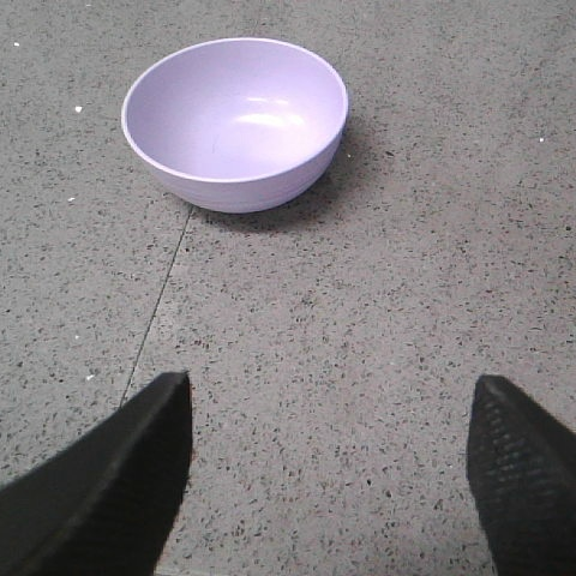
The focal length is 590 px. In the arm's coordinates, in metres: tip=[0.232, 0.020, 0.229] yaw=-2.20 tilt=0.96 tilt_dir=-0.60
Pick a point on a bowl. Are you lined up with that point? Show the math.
Bowl: pixel (233, 120)
Going straight down, the gripper lands at: (345, 553)
Error right in the image ≈ -0.075 m
Error up in the image ≈ 0.269 m
Image right, in the arm's axes = (cos(yaw), sin(yaw)) = (cos(-2.20), sin(-2.20)) = (-0.589, -0.808)
Image up, in the arm's axes = (-sin(yaw), cos(yaw)) = (0.808, -0.589)
Move = error right × image right + error up × image up = -0.075 × (-0.589, -0.808) + 0.269 × (0.808, -0.589) = (0.262, -0.098) m
Target = tip + move = (0.232, 0.020) + (0.262, -0.098) = (0.494, -0.078) m
Distance to move = √(0.262² + (-0.098)²) = 0.280 m
Lined up (within 0.02 m)? 0.280 ≥ 0.02, so no
